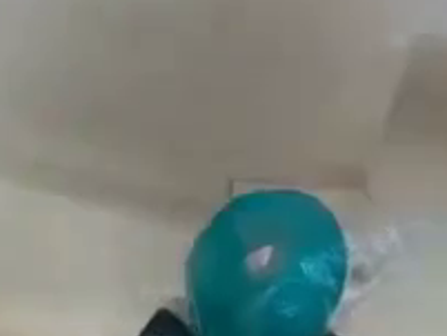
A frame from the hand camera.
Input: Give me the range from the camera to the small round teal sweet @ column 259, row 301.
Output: 9 cm
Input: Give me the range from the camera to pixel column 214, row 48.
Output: 13 cm
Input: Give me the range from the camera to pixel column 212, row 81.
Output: 13 cm
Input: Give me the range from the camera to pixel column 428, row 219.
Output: 13 cm
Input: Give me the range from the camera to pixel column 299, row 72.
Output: 13 cm
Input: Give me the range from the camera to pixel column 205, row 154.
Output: 13 cm
